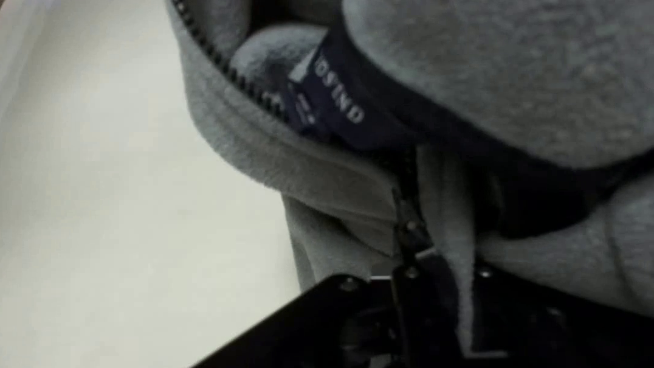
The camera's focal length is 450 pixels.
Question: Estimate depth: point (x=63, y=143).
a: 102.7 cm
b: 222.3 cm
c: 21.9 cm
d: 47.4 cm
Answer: d

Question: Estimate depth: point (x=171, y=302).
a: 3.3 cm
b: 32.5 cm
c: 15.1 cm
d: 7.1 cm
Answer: b

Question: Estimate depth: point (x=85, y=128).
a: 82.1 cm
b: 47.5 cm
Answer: b

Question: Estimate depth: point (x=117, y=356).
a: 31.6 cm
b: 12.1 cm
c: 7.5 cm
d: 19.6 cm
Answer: a

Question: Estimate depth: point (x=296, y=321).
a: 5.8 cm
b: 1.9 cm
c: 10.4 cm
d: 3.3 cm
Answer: c

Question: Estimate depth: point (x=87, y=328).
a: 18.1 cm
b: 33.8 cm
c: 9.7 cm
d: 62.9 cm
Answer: b

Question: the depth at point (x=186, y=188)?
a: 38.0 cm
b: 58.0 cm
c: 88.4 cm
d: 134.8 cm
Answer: a

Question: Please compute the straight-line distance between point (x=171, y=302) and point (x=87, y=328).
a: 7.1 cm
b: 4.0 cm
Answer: a

